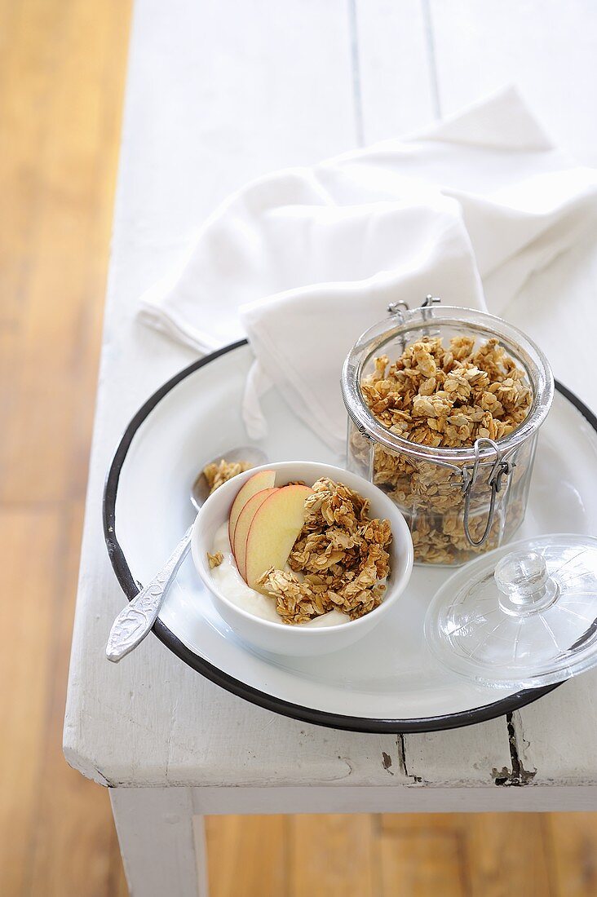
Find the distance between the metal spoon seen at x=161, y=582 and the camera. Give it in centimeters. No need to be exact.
75cm
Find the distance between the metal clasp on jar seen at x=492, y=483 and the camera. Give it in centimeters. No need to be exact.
75cm
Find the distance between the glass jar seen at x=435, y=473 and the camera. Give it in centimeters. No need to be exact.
74cm
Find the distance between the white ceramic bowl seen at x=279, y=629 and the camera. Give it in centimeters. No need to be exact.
70cm
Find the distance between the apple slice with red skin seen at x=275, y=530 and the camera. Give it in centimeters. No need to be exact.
74cm
